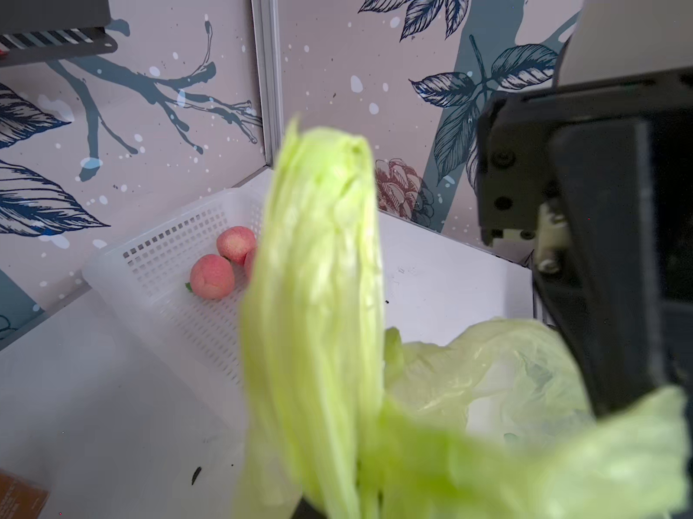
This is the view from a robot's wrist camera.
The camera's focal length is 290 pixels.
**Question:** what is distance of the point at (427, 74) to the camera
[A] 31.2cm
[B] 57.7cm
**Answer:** B

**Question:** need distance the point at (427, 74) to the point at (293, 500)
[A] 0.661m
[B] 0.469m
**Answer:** A

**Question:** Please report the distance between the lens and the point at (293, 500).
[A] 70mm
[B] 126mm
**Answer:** B

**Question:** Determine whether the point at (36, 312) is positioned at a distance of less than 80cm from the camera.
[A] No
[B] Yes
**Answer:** B

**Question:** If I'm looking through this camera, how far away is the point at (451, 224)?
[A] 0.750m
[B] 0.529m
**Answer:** A

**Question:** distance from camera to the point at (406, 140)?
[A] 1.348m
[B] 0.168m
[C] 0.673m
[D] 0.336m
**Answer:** C

